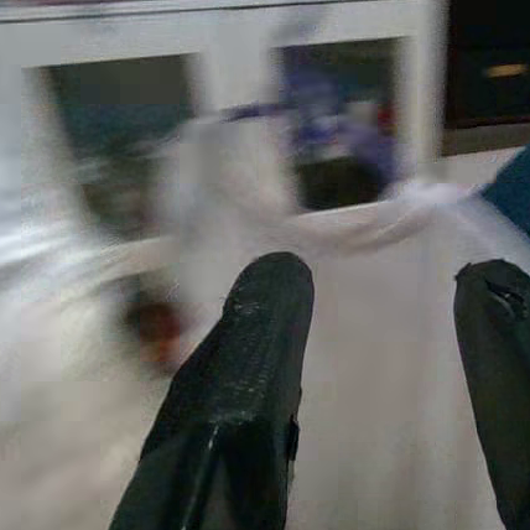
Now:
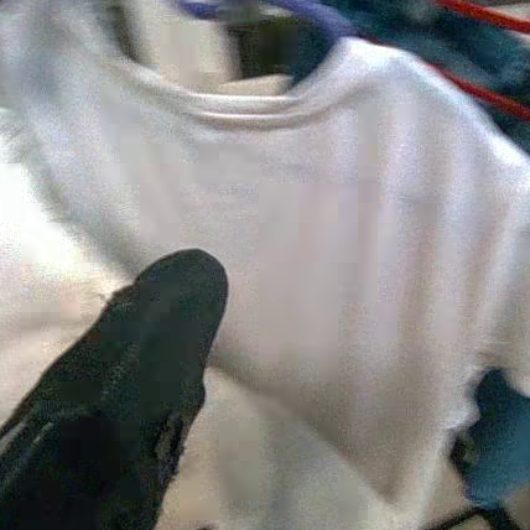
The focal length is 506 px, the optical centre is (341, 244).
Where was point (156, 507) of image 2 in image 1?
on the gripper
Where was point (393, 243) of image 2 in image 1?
hidden
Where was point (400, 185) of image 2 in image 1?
hidden
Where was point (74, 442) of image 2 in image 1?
on the gripper
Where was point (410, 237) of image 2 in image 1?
out of view
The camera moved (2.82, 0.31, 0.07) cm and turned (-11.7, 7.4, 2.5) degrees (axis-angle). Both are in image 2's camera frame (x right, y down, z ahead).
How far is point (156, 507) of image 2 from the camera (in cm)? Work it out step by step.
In image 1: it moves with the camera, so can't triangulate
Depth by eye: about 7.4 cm
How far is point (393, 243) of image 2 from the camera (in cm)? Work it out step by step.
In image 1: hidden, so can't triangulate
Depth by eye: about 29.8 cm
